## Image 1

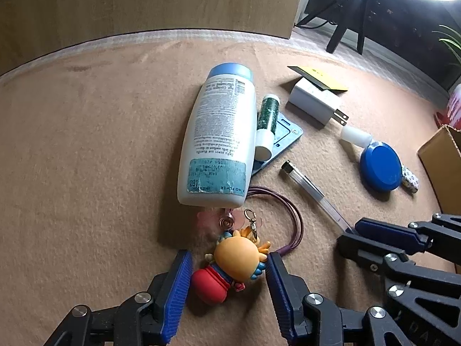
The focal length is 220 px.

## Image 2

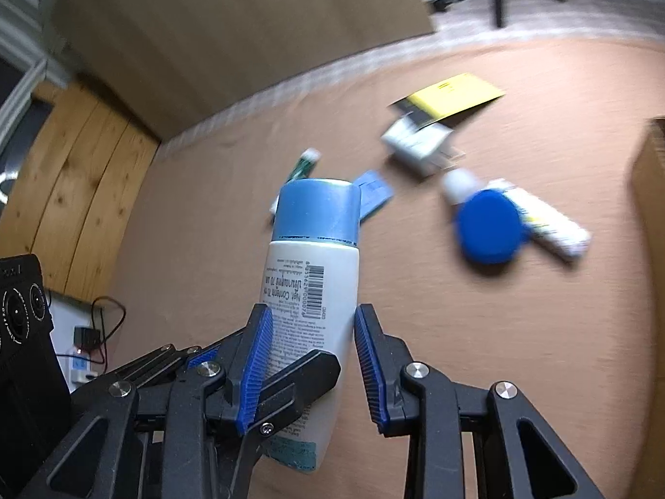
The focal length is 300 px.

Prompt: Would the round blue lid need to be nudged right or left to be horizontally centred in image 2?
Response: left

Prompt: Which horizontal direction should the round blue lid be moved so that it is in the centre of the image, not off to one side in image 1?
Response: left

